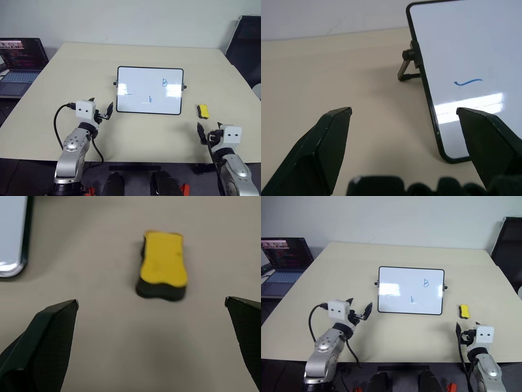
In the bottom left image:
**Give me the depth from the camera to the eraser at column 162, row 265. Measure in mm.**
179 mm

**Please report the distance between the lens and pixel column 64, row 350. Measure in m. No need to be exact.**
0.09 m

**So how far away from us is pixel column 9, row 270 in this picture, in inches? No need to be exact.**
6 in

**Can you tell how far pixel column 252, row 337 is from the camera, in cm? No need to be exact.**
8 cm

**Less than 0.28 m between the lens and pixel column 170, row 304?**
yes

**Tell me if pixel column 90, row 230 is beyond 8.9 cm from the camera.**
yes

